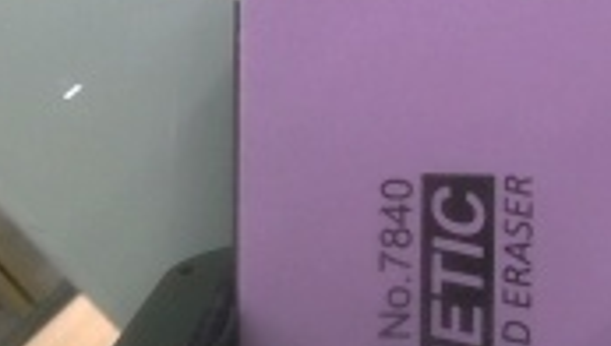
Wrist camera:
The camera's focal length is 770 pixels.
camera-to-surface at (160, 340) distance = 0.07 m
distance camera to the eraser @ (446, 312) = 0.08 m
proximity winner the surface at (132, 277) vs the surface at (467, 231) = the surface at (467, 231)
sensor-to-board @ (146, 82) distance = 0.11 m
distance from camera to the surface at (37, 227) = 0.10 m
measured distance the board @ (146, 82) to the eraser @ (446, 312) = 0.05 m
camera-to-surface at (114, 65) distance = 0.11 m
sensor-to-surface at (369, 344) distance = 0.08 m
